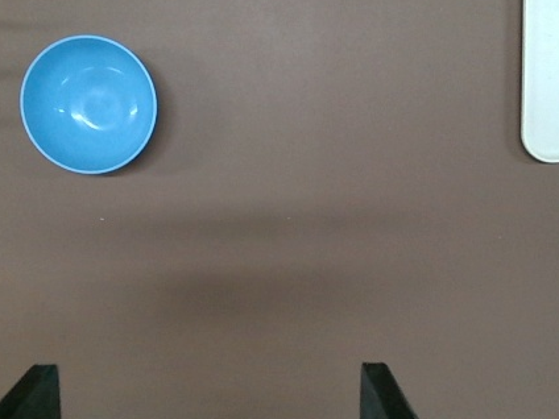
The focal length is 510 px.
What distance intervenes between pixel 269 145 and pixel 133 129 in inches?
5.72

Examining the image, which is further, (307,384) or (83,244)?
(307,384)

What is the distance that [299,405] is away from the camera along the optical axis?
610 mm

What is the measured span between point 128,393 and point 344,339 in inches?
10.21

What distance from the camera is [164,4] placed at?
0.517 metres

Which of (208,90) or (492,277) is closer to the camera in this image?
(208,90)

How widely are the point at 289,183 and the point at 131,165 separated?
6.85 inches

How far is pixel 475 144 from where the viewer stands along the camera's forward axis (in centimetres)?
56.4

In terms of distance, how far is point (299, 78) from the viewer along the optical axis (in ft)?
1.771

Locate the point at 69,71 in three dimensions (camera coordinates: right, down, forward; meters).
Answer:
(-0.216, -0.141, 0.503)

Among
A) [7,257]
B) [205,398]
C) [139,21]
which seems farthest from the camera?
[205,398]

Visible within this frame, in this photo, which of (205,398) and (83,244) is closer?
(83,244)

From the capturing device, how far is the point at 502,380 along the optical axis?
0.617m

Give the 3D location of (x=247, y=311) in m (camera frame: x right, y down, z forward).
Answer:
(-0.038, 0.115, 0.585)

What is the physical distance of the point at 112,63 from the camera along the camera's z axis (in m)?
0.505

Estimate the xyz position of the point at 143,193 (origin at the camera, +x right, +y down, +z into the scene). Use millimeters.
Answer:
(-151, -18, 554)

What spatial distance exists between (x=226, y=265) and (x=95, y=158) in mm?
183

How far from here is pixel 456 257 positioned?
0.587 metres

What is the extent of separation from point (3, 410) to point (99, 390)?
0.522m

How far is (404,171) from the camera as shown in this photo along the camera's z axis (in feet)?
1.854

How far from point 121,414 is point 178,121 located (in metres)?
0.350

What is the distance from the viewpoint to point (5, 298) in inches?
22.36

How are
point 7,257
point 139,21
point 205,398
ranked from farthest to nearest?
point 205,398, point 7,257, point 139,21
